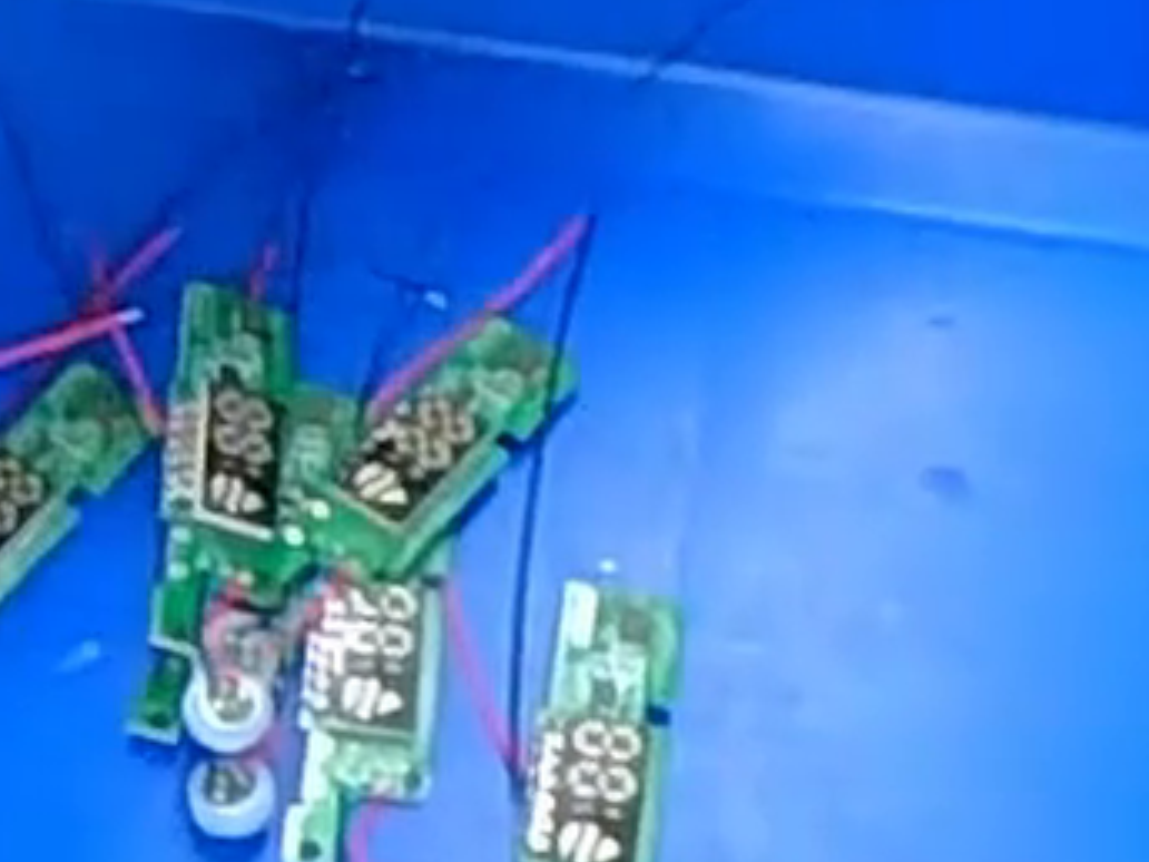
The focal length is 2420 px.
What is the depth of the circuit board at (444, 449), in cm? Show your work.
Edge pixels: (529, 324), (334, 566)
Real span: about 3.2 cm
Span in pixels = sqrt((529 - 334)^2 + (566 - 324)^2) = 311 px
Distance from the camera = focal length * real span / span in pixels = 2420 * 3.2 / 311 = 24.9 cm
